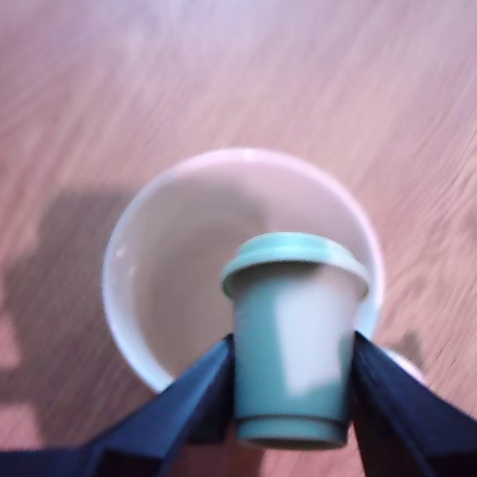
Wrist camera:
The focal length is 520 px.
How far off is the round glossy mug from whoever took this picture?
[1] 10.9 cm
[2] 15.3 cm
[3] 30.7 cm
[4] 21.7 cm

[2] 15.3 cm

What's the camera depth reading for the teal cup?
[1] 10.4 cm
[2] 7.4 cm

[1] 10.4 cm

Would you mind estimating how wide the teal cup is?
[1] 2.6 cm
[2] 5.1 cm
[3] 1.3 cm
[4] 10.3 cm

[1] 2.6 cm

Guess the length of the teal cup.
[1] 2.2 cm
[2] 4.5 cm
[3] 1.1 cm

[2] 4.5 cm

